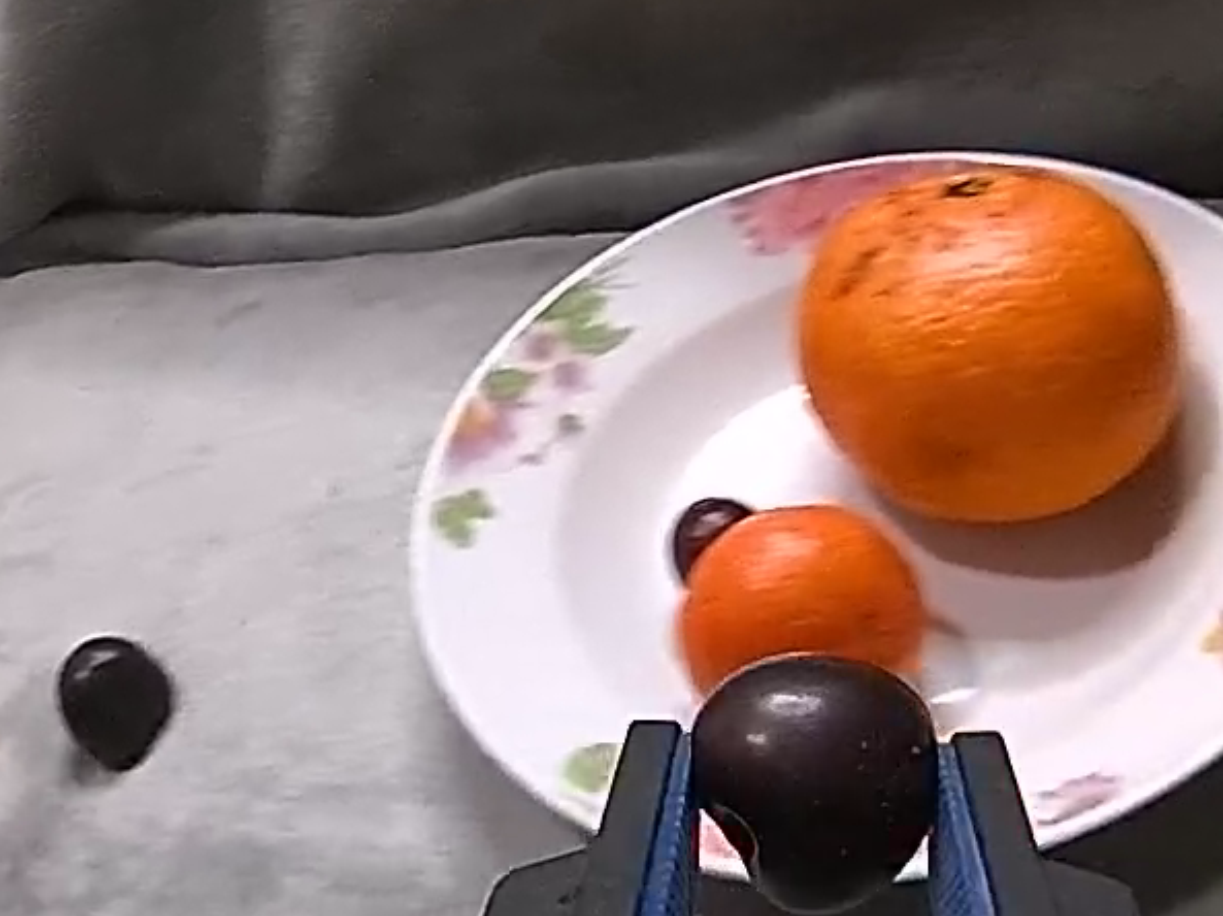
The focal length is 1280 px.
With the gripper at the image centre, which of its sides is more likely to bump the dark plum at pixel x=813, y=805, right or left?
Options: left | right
right
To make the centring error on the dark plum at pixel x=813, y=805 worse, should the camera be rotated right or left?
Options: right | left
left
